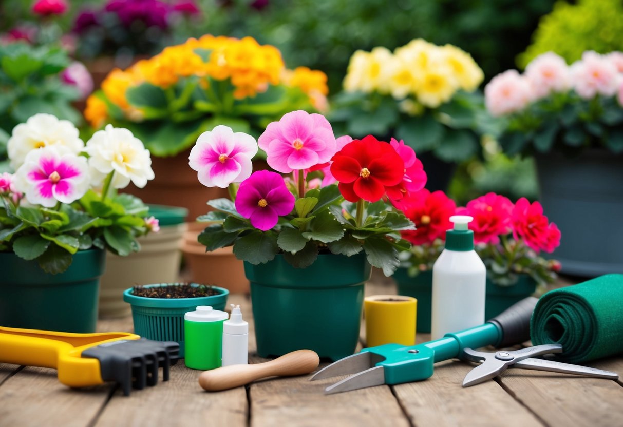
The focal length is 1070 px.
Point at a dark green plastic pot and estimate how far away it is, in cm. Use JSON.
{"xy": [491, 299], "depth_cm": 127.3}
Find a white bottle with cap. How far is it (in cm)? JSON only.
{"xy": [458, 283], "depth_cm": 115.6}
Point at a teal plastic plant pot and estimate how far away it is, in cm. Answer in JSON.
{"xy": [309, 304], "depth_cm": 111.7}
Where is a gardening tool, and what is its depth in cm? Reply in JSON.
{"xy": [427, 353], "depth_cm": 107.1}
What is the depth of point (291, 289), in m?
1.118
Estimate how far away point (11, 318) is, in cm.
116.6
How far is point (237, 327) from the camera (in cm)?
107.5
